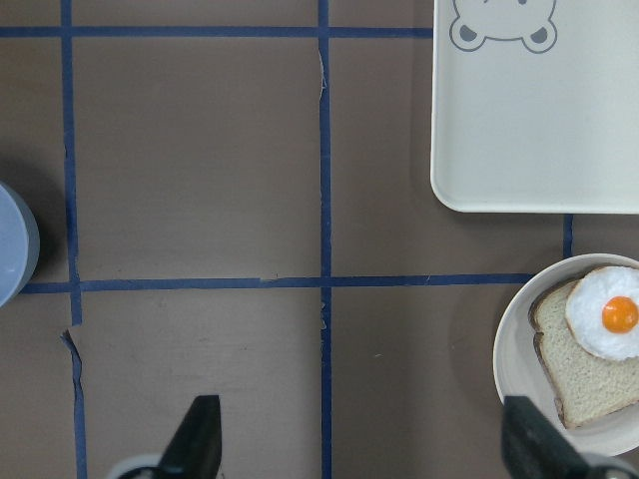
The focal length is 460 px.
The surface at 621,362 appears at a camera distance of 44.8 cm.
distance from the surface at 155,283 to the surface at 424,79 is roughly 32.6 cm
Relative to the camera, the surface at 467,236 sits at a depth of 45.5 cm.
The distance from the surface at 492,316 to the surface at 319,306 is 17.3 cm.
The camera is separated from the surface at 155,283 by 44.6 cm.
